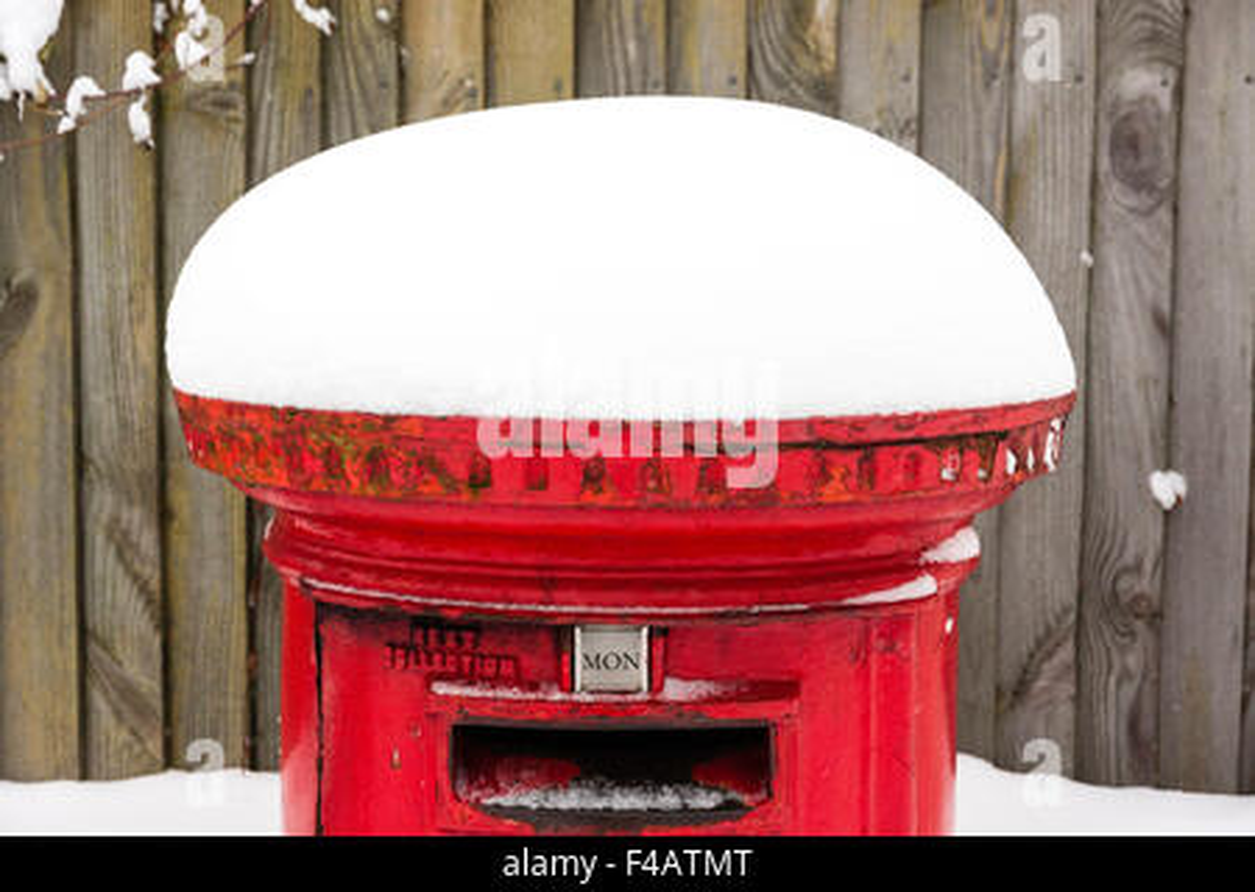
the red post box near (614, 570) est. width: 0.48 m
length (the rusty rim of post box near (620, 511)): 0.56 m
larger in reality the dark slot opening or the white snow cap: the white snow cap
